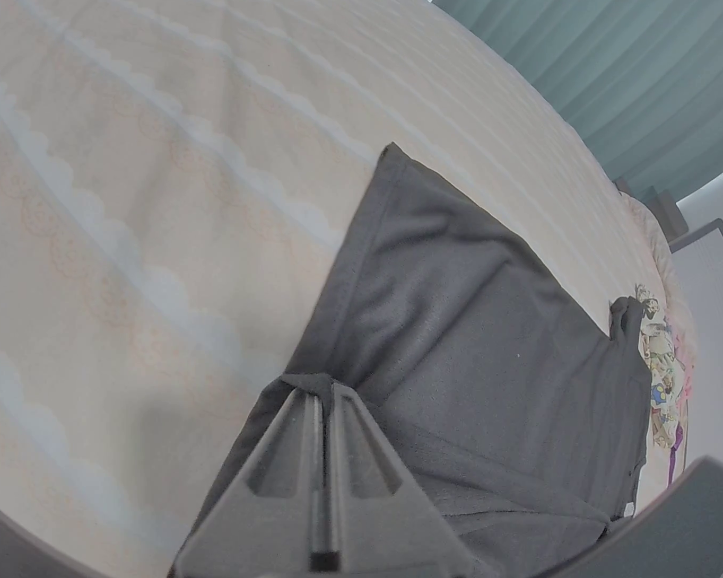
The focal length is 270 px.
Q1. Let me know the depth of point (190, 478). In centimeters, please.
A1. 8.4 cm or so.

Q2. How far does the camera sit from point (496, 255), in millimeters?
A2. 204 mm or so.

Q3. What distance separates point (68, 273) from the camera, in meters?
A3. I'd say 0.076 m.

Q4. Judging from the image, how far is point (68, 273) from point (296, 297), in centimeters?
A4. Roughly 10.4 cm.

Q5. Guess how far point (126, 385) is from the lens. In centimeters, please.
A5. Approximately 8.1 cm.

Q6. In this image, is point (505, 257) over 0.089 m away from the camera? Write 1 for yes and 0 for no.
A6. 1

